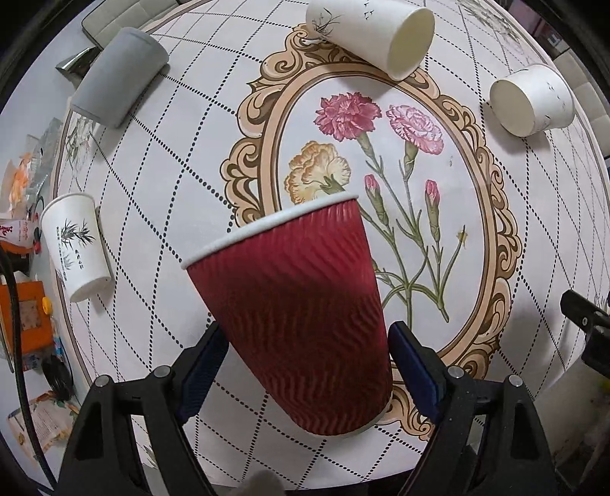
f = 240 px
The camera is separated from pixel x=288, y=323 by 7.4 cm.
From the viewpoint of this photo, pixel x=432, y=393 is 6.1 cm away.
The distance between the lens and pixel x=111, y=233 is 17.1 cm.
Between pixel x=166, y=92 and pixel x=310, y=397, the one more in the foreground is pixel x=310, y=397.
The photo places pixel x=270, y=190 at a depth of 15.2 cm.
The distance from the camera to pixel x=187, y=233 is 16.0 cm.
